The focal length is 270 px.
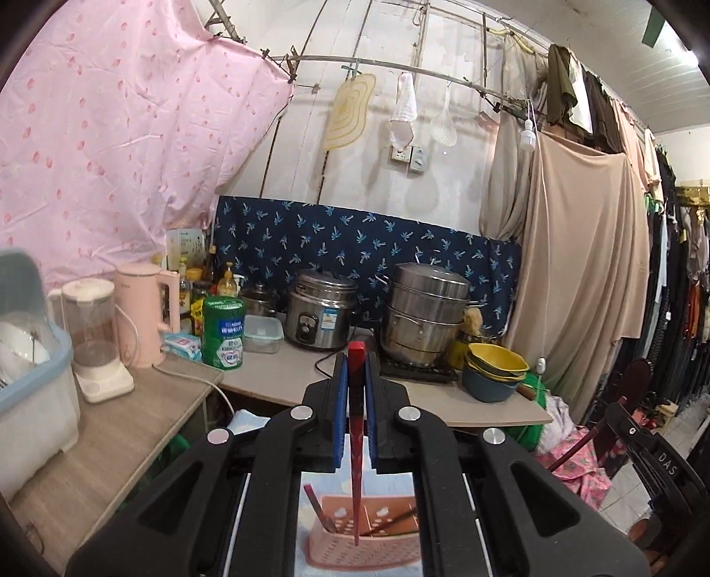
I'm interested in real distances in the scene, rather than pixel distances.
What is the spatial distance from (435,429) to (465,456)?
13 mm

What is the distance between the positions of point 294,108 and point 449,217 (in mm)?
943

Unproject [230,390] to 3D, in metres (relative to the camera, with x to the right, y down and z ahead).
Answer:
(-0.323, 0.264, 0.617)

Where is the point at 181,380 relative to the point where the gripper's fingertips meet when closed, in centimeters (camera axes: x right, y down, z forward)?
(-41.3, 18.5, 39.4)

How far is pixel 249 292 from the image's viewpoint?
3.525 feet

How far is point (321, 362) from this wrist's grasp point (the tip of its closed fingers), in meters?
0.775

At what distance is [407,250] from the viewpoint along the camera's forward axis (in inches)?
45.07

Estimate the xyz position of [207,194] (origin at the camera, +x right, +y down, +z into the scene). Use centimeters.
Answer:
(-61.4, -38.9, 96.8)

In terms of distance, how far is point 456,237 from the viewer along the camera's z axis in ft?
3.744

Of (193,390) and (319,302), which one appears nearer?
(193,390)

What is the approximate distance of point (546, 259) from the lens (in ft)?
3.256

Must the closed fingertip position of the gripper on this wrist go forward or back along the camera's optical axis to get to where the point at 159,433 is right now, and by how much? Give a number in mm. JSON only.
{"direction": "forward", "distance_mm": 217}

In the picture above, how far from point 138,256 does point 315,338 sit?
26.34 inches

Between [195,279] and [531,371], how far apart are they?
1604 mm

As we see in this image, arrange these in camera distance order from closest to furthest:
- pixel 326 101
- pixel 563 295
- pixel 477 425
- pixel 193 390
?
pixel 193 390 < pixel 477 425 < pixel 563 295 < pixel 326 101

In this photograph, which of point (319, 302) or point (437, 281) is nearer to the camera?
point (437, 281)

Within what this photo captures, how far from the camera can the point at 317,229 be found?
1.129 metres

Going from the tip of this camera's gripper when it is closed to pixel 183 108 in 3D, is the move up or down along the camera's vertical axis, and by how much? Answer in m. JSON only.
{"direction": "up", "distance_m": 0.658}

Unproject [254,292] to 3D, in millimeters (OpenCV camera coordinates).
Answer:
(-418, 20, 1070)

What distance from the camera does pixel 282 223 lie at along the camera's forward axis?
1.128 meters

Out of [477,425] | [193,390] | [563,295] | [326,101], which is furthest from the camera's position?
[326,101]

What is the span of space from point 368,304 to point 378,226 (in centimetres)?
34.4

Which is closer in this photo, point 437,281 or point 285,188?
point 437,281

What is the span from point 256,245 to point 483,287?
1.034 m

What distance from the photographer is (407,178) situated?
1.204m

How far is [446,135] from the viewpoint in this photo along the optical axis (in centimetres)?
97.9

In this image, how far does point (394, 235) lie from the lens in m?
1.132
